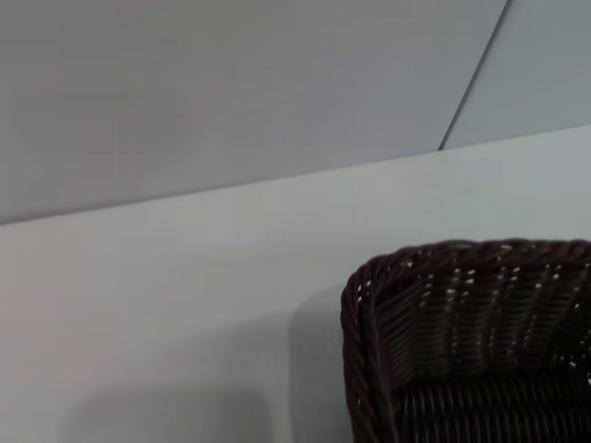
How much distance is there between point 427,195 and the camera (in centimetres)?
47.2

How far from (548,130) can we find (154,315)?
1.322 ft

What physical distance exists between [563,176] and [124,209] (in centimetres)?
38.0

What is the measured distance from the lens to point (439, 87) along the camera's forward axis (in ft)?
1.391

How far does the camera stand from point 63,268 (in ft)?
1.304

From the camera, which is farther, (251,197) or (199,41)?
(251,197)

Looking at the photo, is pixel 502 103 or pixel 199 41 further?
pixel 502 103

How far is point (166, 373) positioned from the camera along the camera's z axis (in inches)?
14.02

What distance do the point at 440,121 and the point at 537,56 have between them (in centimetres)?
8.6

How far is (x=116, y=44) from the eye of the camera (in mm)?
316

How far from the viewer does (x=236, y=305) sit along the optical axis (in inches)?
15.39

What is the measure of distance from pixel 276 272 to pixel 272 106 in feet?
0.391

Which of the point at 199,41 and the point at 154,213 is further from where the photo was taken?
the point at 154,213

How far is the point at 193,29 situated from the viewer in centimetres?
32.2

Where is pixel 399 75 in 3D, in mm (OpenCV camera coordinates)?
(78, -106, 400)

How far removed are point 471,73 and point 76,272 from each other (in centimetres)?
32.2

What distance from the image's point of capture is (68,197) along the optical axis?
40.9 centimetres

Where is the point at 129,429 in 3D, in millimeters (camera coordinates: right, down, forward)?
(-94, 122, 335)

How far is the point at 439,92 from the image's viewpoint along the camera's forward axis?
430 millimetres

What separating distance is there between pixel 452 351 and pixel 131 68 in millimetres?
266

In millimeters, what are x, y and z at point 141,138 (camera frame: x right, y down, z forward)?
(-98, -57, 376)
